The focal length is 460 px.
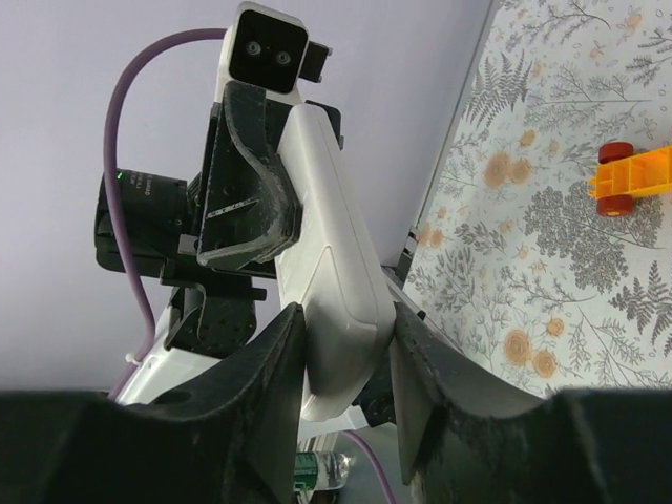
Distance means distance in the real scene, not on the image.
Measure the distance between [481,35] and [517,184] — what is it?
0.881 ft

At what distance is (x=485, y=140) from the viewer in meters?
0.593

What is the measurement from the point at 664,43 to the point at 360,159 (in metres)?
0.432

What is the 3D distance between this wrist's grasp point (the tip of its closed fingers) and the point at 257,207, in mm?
73

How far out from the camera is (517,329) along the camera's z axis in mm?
494

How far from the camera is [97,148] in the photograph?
62.7 centimetres

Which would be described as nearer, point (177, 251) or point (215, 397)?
point (215, 397)

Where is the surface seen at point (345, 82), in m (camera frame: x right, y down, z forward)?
(0.016, -0.256, 0.687)

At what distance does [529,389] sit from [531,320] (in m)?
0.071

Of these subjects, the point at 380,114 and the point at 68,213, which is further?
the point at 380,114

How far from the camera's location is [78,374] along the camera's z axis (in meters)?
0.741

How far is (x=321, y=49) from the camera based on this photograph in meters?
0.279

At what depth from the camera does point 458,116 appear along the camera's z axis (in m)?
0.691

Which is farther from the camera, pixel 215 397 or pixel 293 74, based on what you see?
pixel 293 74

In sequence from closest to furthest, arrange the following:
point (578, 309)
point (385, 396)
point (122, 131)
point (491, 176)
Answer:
point (578, 309)
point (385, 396)
point (491, 176)
point (122, 131)

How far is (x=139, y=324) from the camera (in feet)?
2.425

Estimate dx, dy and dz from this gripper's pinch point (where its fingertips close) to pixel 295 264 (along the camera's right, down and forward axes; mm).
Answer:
(-19, -16, 17)

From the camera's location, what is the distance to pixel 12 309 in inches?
26.55

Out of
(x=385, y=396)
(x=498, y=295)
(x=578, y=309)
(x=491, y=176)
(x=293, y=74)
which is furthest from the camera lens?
(x=491, y=176)

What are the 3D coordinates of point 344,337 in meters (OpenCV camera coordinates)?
(0.002, 0.023, 0.123)

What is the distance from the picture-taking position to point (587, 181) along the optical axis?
43.8 cm

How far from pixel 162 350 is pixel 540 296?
0.371m

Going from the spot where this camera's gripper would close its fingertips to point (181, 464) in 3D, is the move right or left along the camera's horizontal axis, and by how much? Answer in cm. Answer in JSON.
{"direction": "left", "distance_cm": 1.9}

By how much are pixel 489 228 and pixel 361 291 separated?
472 mm

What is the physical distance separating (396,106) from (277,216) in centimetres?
60.7

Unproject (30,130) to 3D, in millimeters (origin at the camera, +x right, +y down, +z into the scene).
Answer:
(-395, -157, 598)

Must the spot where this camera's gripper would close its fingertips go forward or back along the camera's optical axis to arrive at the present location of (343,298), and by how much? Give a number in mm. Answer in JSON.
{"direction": "back", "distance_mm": 22}
